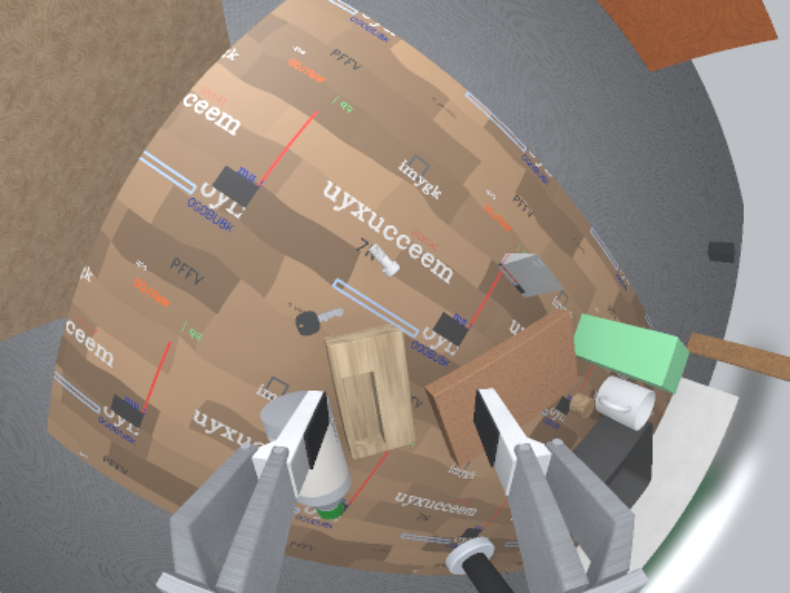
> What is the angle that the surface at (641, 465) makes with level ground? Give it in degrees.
About 90 degrees.
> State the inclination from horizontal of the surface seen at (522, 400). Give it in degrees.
About 0 degrees.
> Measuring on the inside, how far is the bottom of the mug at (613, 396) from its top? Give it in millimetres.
About 82mm.
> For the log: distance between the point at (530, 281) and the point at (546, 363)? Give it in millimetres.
About 111mm.
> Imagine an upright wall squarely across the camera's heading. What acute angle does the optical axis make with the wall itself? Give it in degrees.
About 20 degrees.
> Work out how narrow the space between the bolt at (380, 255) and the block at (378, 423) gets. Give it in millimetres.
About 48mm.
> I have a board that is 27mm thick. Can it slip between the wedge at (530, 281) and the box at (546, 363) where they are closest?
Yes.
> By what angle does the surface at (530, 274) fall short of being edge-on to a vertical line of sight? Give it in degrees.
About 22 degrees.
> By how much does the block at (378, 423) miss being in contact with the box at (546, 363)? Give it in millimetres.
About 26mm.
